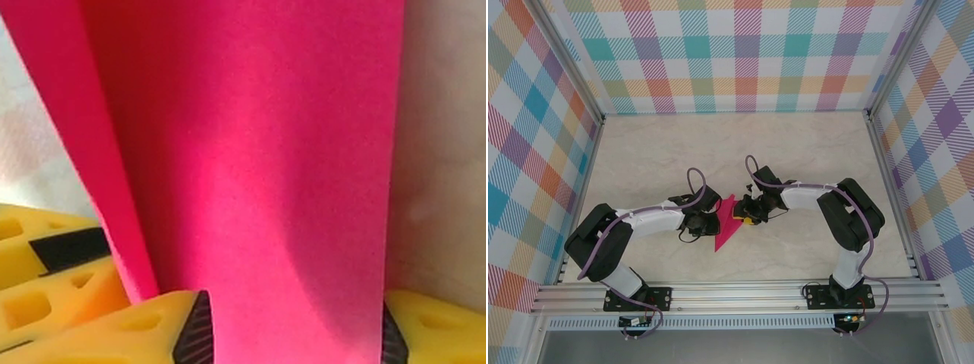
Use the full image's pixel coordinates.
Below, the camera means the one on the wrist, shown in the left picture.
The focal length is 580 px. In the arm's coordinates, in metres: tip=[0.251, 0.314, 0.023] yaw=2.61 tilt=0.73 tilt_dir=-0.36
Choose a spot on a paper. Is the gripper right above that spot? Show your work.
Paper: pixel (243, 43)
Spot straight below the gripper: (315, 293)
Offset right in the picture ≈ -0.015 m
Offset up in the picture ≈ 0.042 m
Picture right, in the arm's axes = (cos(yaw), sin(yaw)) = (cos(2.61), sin(2.61)) = (-0.862, 0.507)
Picture up, in the arm's axes = (-sin(yaw), cos(yaw)) = (-0.507, -0.862)
Move = offset right × picture right + offset up × picture up = -0.015 × (-0.862, 0.507) + 0.042 × (-0.507, -0.862) = (-0.008, -0.044) m
Goal = tip + move = (0.251, 0.314) + (-0.008, -0.044) = (0.243, 0.270) m
Distance to move = √((-0.008)² + (-0.044)²) = 0.045 m
Lined up (within 0.02 m)? 0.045 ≥ 0.02, so no
